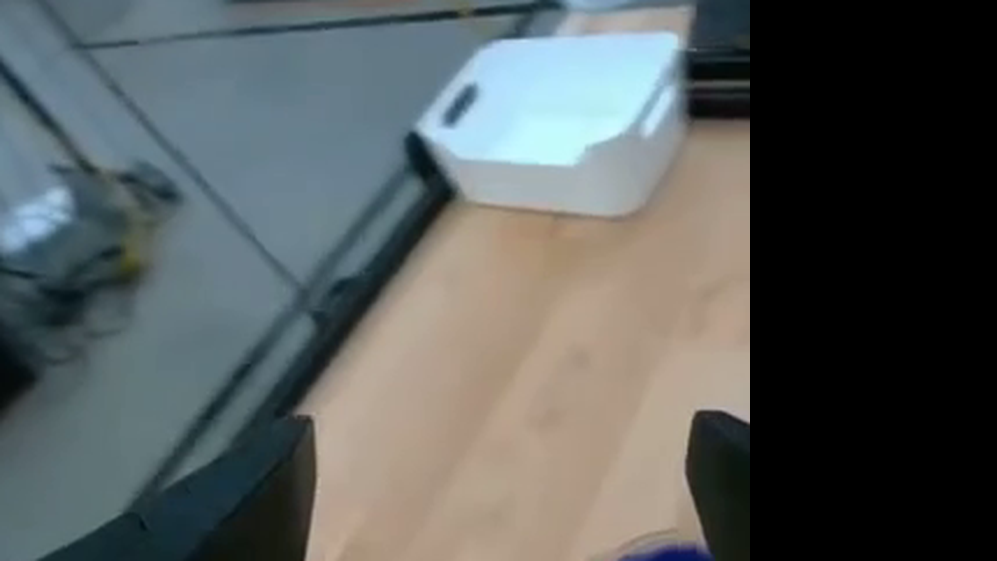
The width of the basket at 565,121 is 222 millimeters.
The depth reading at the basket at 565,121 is 677 millimeters.
